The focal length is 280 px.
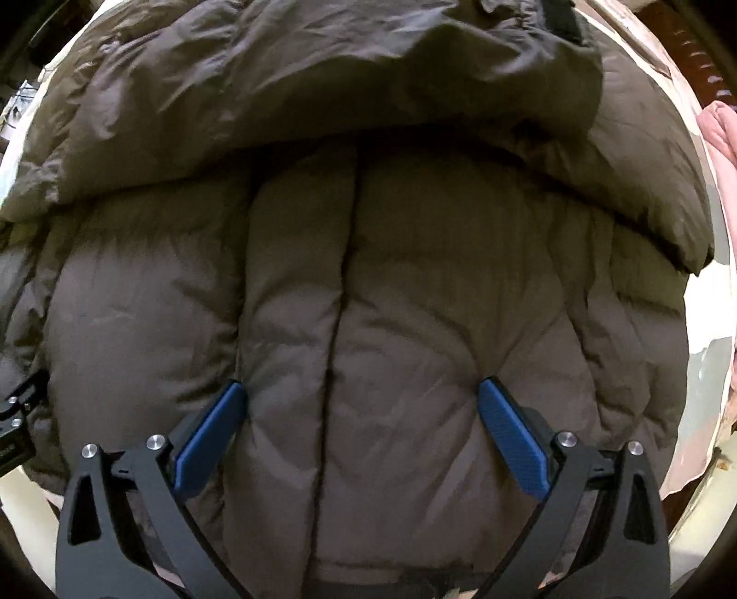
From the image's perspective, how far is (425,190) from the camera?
120 millimetres

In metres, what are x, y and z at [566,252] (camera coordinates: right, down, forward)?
(0.111, -0.027, 0.126)

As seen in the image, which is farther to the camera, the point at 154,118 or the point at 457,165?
the point at 457,165

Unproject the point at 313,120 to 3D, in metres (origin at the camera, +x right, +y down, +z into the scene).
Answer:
(-0.018, -0.066, 0.087)

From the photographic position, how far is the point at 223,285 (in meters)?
0.115

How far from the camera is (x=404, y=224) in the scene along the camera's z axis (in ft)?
0.387

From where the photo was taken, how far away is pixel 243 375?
0.110 meters

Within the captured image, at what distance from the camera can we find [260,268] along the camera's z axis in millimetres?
113

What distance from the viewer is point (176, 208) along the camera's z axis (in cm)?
11.1

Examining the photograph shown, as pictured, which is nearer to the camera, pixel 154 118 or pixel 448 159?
pixel 154 118

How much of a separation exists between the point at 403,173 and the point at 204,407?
12.8 centimetres

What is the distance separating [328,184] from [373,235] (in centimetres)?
3.1

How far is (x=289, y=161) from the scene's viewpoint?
0.120m

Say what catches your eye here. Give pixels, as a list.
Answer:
- pink cloth (718, 138)

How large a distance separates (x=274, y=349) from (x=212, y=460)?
50 millimetres

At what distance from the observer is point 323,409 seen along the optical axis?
10.6cm

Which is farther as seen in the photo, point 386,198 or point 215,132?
point 386,198

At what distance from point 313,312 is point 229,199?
6.8 cm
